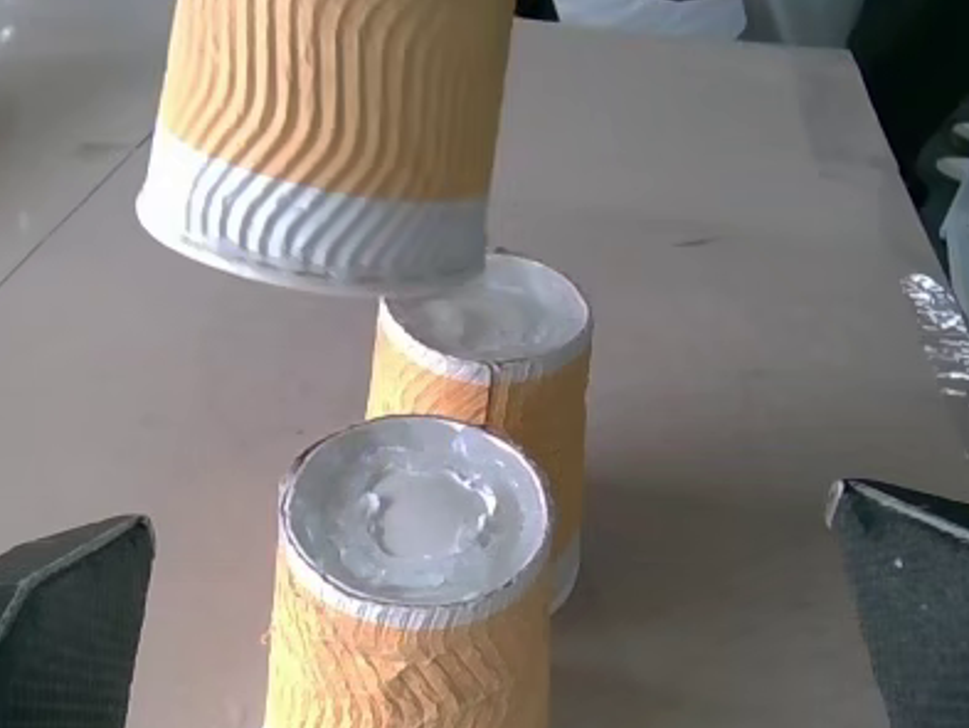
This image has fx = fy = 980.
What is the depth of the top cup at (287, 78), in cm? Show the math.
Real span ≈ 6.2 cm
Opposite edges: (170, 64), (498, 103)
Span in the image = √((498 - 170)² + (103 - 64)²) = 330 px
Distance from the camera = focal length · real span / span in the image = 980 · 6.2 / 330 = 18.4 cm
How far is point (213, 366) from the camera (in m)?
0.35
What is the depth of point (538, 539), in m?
0.17
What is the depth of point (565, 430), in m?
0.23
